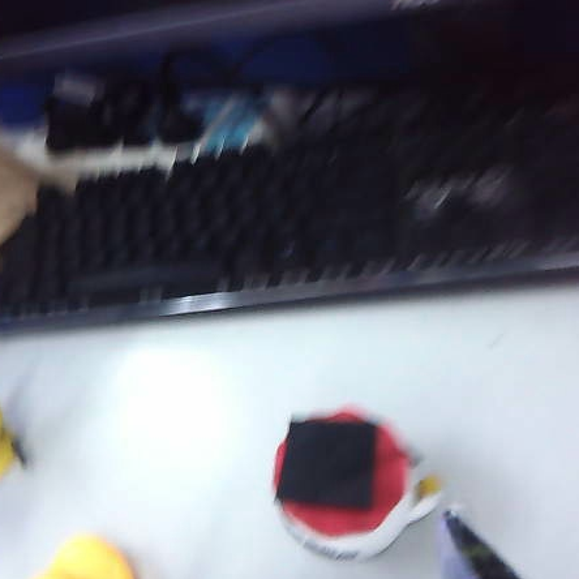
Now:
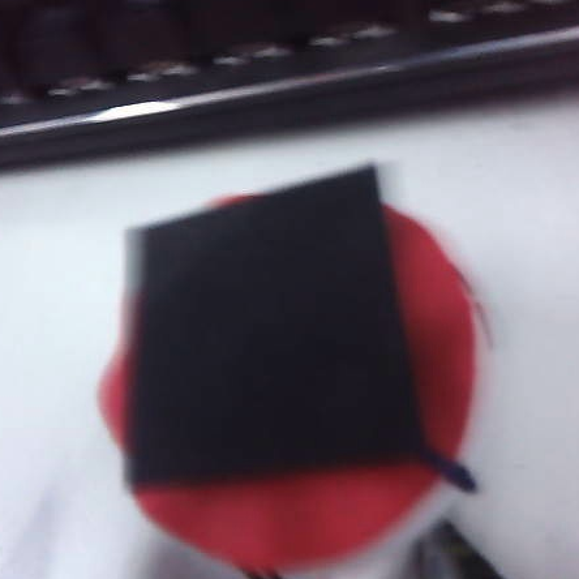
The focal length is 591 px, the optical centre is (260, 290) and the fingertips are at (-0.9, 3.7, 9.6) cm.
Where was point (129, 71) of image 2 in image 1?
[276, 283]
